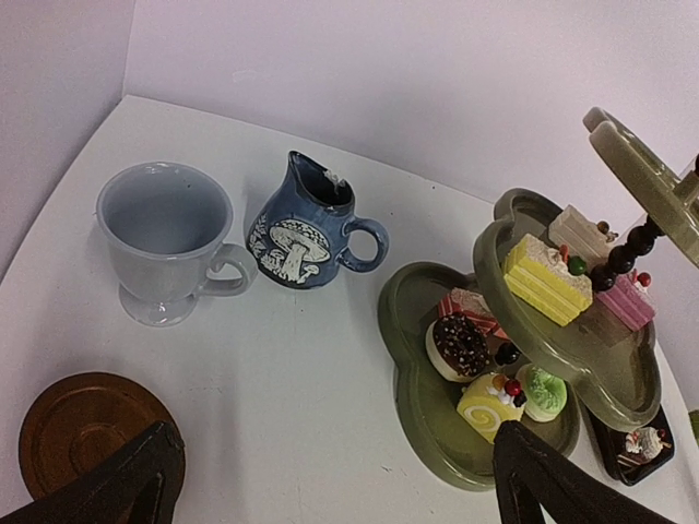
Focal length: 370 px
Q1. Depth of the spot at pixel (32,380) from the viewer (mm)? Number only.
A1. 184

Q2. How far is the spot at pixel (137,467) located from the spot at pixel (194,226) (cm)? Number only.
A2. 20.1

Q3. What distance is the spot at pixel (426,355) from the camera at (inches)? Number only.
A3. 13.1

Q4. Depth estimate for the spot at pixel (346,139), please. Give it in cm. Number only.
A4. 54.6

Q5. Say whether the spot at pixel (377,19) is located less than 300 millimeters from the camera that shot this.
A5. nope

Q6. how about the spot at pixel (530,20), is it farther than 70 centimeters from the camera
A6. nope

